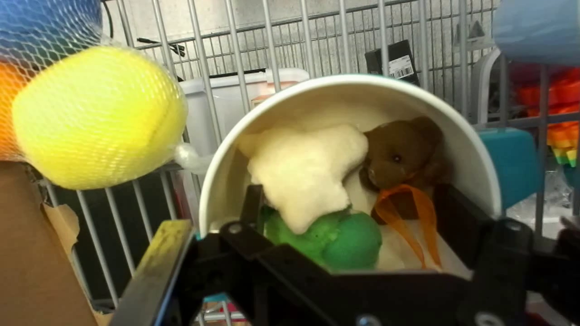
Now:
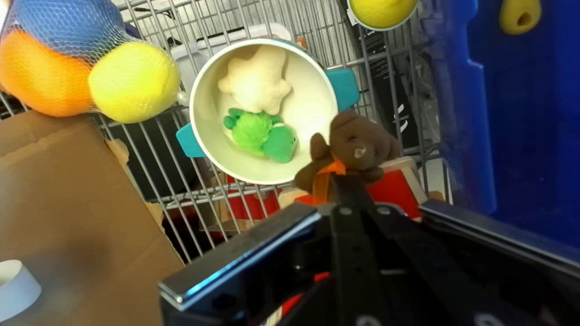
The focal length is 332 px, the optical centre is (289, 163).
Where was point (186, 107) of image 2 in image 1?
[187, 170]
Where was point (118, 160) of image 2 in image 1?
[60, 240]
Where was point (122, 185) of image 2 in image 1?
[57, 283]
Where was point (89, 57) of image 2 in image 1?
[17, 62]
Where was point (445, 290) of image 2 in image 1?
on the gripper
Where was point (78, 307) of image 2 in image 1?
out of view
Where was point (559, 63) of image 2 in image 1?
out of view
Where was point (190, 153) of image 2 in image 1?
hidden
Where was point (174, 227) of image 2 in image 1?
out of view
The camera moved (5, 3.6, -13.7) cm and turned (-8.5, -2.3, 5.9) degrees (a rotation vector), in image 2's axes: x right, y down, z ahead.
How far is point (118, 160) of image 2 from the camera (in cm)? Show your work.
Match in image 1: (60, 240)
Lens distortion: small
Corrected for the turn = (60, 240) rotated by (8.5, 2.3, -5.9) degrees = (91, 209)
Shift in y = 209 - 160 = 49 px
Pixels from centre = 209 - 163 = 46 px
Depth = (focal length · move down - pixels from centre · move ahead) / shift = (332 · 3.6 - 46 · (-13.7)) / 49 = (1195.2 - (-630.2)) / 49 = 1825.4 / 49 = 37.3 cm
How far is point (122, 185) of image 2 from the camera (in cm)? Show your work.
Match in image 1: (57, 283)
Lens distortion: small
Corrected for the turn = (57, 283) rotated by (8.5, 2.3, -5.9) degrees = (96, 248)
Shift in y = 248 - 185 = 63 px
Pixels from centre = 248 - 163 = 85 px
Depth = (focal length · move down - pixels from centre · move ahead) / shift = (332 · 3.6 - 85 · (-13.7)) / 63 = (1195.2 - (-1164.5)) / 63 = 2359.7 / 63 = 37.5 cm
